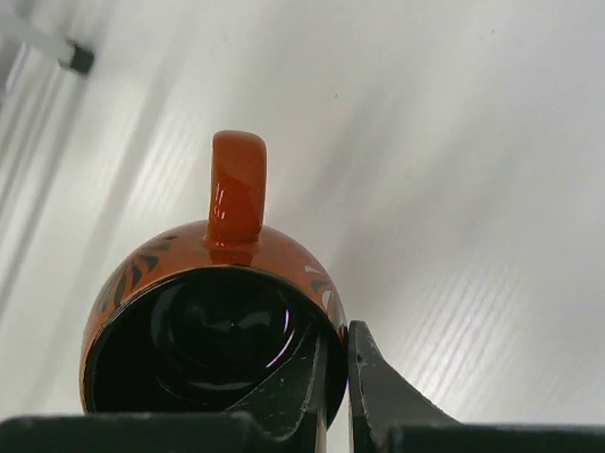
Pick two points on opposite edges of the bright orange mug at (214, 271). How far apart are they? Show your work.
True size ~ 5.9 cm
Edge pixels: (114, 271), (325, 271)
Size in pixels = 325 - 114 = 211 px
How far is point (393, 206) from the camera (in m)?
0.237
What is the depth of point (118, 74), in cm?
24.0
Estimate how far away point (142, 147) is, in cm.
24.4
